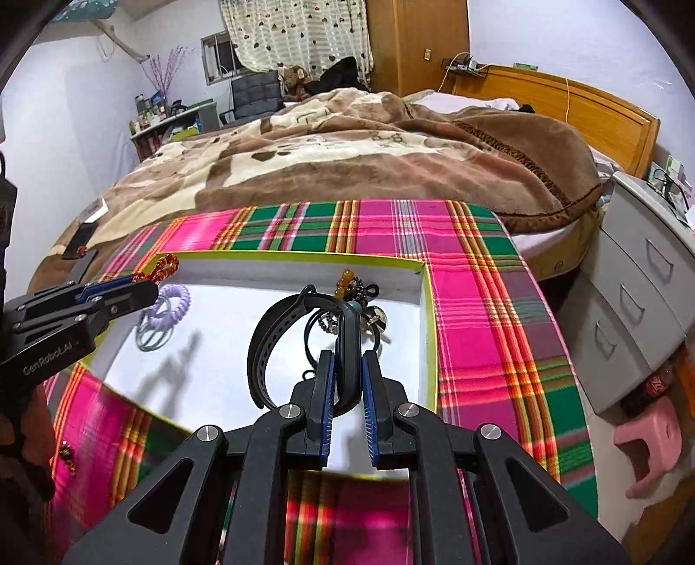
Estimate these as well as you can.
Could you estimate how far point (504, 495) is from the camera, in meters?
Roughly 0.038 m from the viewpoint.
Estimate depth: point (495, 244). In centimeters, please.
25.8 cm from the camera.
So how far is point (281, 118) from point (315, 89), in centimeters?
~113.6 cm
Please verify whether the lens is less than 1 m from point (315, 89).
No
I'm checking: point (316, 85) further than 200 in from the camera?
No
